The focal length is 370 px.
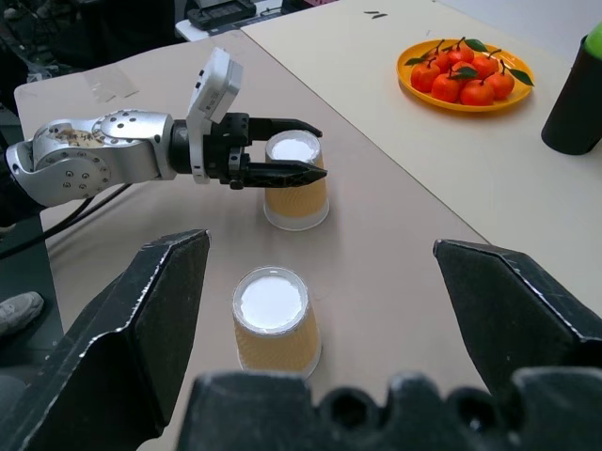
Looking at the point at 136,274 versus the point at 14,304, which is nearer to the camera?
the point at 136,274

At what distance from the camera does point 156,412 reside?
0.07 meters

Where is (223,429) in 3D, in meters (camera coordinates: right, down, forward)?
(-0.009, 0.025, 0.044)

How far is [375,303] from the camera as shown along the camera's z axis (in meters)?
0.33

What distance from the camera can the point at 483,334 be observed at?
0.263ft

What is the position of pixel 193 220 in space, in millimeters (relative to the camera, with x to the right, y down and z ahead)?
(-110, -4, 398)

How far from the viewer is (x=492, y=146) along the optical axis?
0.47m

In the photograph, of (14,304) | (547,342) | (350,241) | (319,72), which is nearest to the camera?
(547,342)

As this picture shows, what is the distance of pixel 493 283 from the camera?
76 mm

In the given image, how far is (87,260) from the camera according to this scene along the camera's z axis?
366 millimetres

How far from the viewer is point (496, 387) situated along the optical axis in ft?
0.25

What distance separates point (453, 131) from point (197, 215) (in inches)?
13.67

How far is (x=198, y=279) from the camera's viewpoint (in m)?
0.09

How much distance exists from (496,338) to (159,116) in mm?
316

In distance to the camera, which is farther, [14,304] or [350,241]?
[14,304]

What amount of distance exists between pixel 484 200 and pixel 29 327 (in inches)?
50.28

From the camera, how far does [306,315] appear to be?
0.24 meters

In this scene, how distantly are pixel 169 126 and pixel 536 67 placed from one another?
1.914 feet

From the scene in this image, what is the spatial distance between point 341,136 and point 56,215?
349 mm

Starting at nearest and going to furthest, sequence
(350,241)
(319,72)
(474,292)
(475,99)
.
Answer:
(474,292) < (350,241) < (475,99) < (319,72)

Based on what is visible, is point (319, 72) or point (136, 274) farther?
point (319, 72)

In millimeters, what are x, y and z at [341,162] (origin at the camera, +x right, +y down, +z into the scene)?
(56, -76, 458)

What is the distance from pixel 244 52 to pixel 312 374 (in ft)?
1.85
